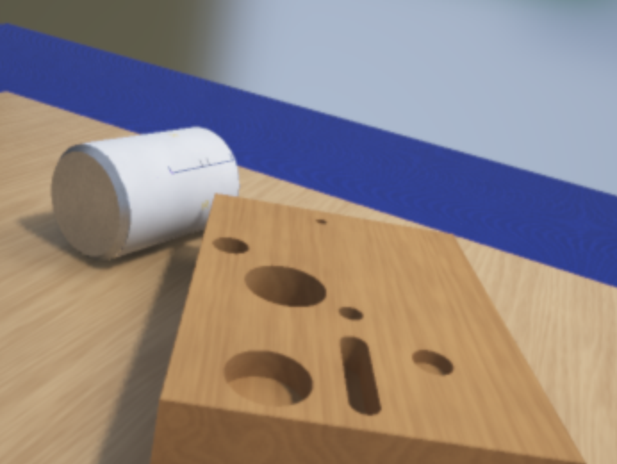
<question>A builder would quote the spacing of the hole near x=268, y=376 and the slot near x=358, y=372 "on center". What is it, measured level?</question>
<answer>4 centimeters</answer>
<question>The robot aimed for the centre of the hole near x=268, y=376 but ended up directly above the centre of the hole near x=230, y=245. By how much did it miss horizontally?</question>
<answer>12 centimeters</answer>
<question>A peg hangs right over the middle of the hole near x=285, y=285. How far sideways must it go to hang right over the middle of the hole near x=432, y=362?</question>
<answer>8 centimeters</answer>
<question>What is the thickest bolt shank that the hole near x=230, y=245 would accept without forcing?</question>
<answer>2 centimeters</answer>
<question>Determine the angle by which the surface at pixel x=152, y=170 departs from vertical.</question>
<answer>47°</answer>
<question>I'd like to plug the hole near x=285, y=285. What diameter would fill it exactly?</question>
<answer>4 centimeters</answer>
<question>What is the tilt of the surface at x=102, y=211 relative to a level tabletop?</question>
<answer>90°</answer>
